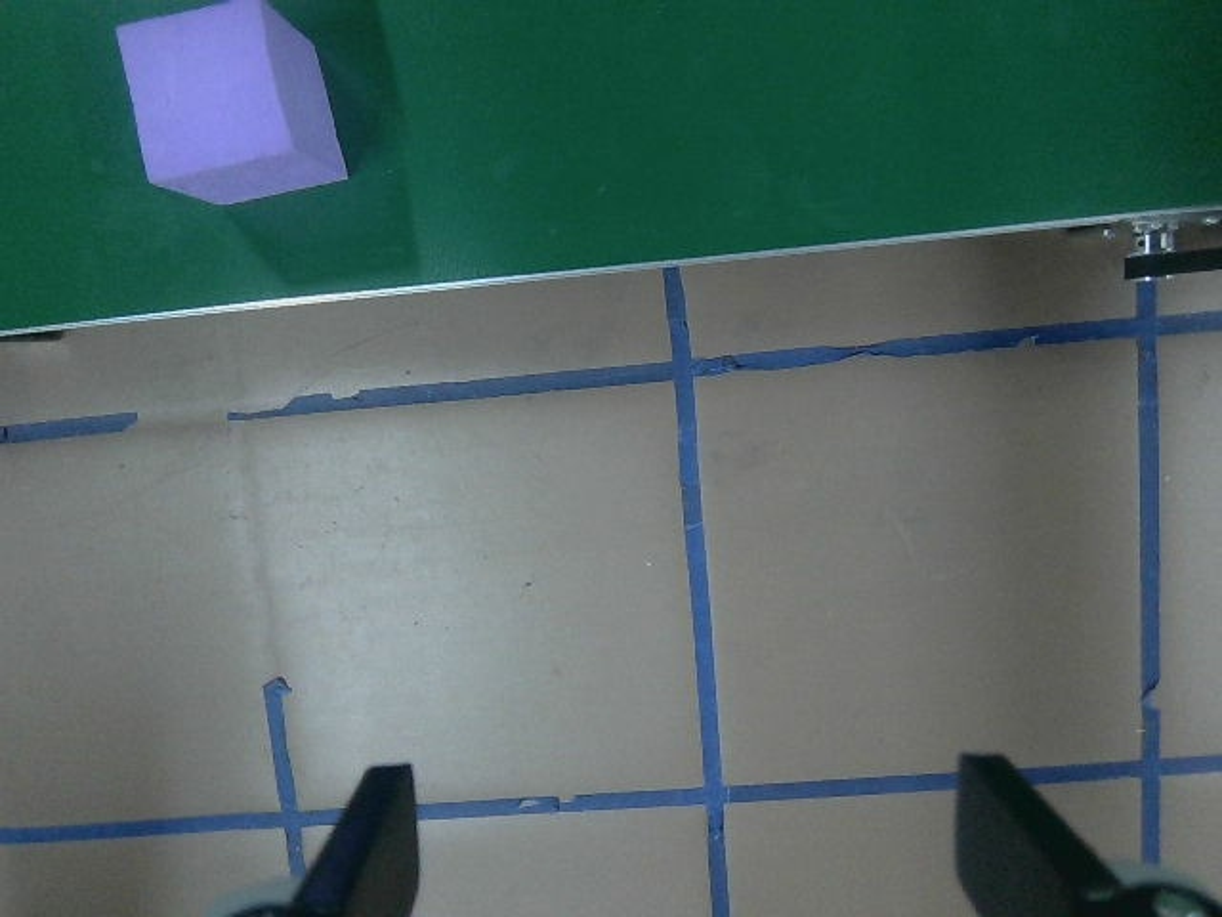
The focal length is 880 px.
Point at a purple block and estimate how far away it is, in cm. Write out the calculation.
Pixel: (230, 106)
Endpoints: (136, 123), (324, 81)
Size in the image = √((324 − 136)² + (123 − 81)²) = 193 px
Actual size ≈ 7.8 cm
Distance = focal length × actual size / size in the image = 880 × 7.8 / 193 = 35.6 cm
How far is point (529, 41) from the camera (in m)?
0.383
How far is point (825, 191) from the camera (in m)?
0.383
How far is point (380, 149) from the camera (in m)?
0.392
